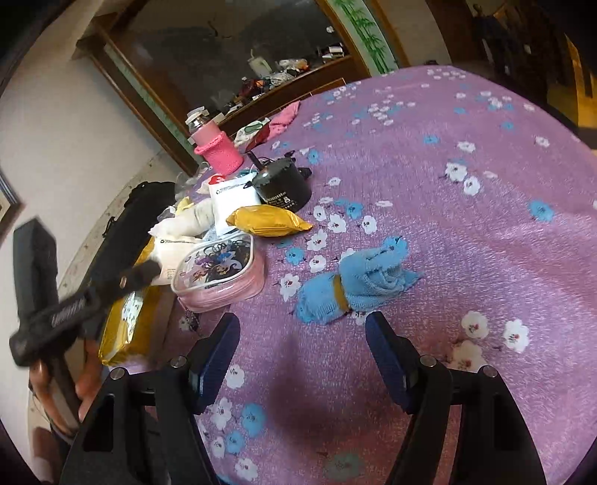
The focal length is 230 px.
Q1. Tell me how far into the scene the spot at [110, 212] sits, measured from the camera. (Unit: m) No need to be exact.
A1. Estimated at 1.20 metres.

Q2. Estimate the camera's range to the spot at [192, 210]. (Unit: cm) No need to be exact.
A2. Close to 30 centimetres.

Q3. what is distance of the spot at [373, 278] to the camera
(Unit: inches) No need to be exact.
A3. It's roughly 5 inches from the lens.

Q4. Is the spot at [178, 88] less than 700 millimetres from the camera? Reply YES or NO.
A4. NO

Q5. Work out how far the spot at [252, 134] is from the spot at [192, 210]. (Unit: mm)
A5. Just about 483 millimetres.

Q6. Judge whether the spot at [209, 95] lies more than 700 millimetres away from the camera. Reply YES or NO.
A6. YES

